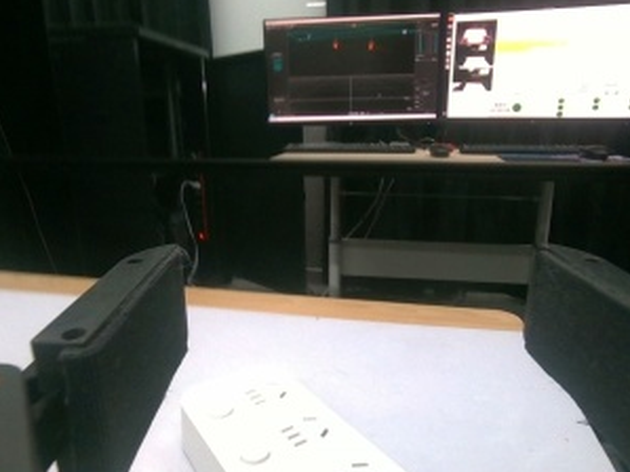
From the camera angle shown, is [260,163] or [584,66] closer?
[260,163]

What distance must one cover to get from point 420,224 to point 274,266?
69.6 centimetres

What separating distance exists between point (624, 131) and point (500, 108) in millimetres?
656

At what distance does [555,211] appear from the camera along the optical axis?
6.394ft

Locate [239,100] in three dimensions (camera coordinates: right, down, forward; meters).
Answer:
(-0.353, -0.631, 2.125)

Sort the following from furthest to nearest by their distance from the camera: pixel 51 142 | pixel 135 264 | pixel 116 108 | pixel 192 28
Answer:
1. pixel 192 28
2. pixel 116 108
3. pixel 51 142
4. pixel 135 264

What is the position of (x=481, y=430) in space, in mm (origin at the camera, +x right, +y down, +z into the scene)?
(103, 121, 284)

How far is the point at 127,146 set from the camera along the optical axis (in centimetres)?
162.2

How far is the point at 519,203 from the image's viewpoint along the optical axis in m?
1.92

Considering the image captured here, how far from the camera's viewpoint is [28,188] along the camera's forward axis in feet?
4.61

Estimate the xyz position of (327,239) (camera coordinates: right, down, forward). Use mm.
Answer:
(55, 14, 2057)

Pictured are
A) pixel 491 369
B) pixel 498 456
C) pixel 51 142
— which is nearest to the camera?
pixel 498 456

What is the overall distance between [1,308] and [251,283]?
1.72 metres

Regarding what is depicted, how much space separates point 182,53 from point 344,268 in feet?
3.67

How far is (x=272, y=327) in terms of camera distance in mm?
423

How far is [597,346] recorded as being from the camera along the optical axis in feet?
0.26

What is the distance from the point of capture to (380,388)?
1.071 feet

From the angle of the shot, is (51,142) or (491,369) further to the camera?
(51,142)

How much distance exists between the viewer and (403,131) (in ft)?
5.81

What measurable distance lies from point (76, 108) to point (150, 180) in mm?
355

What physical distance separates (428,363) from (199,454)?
0.640 ft

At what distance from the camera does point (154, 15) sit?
218.9 cm

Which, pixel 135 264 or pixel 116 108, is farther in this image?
pixel 116 108
